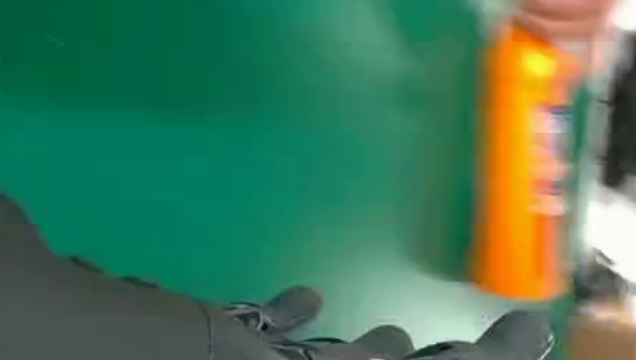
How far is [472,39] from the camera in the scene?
1.765 feet

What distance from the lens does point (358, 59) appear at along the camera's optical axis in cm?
41.1

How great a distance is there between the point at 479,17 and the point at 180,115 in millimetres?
338

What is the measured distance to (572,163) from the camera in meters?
0.774

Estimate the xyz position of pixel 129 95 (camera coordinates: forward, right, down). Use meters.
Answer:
(0.284, -0.081, -0.037)

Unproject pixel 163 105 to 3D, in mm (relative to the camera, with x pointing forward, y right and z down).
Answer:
(298, -70, -35)

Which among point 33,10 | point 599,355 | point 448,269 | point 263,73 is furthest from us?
point 599,355

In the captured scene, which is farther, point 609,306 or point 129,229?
point 609,306

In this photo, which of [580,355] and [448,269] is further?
[580,355]

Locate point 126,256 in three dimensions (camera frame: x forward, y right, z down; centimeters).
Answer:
(29.0, -8.4, 3.4)

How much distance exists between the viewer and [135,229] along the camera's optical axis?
0.292 metres

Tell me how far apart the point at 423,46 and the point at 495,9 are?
0.455ft

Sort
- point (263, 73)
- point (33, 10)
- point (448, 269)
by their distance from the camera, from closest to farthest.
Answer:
point (33, 10)
point (263, 73)
point (448, 269)

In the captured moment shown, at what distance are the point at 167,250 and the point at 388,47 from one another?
0.219 metres

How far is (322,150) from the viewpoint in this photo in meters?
0.392

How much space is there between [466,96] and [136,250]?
0.347 m

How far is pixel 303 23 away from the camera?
0.366 metres

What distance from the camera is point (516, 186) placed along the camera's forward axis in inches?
21.35

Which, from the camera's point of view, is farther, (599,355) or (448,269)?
(599,355)

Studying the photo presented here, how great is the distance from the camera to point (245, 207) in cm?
34.4

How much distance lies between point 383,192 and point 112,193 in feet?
0.720

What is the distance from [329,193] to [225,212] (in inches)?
3.49

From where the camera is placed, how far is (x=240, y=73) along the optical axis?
332 mm
